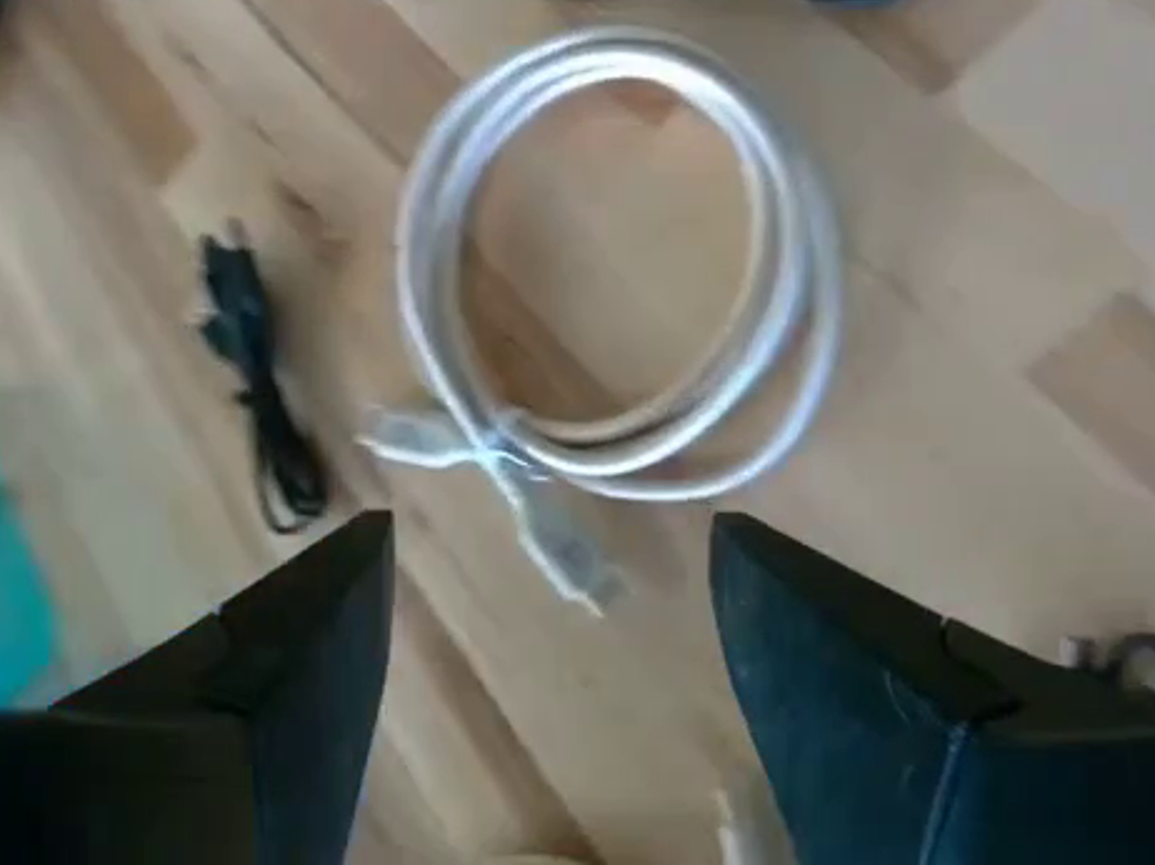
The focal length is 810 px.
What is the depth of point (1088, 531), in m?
0.200
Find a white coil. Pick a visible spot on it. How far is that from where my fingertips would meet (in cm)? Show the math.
Where the fingertips would meet: at (568, 563), depth: about 11.0 cm
White coil: at (596, 453), depth: about 24.5 cm
Ahead = object depth - fingertip depth = 24.5 - 11.0 = 13.5 cm
Right of the fingertips: about 2.1 cm
Down from the fingertips: about -0.9 cm
Total distance = sqrt(ahead^2 + right^2 + down^2) = sqrt(13.5^2 + 2.1^2 + (-0.9)^2) = 13.7 cm
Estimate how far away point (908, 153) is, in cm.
22.7
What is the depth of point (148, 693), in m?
0.061
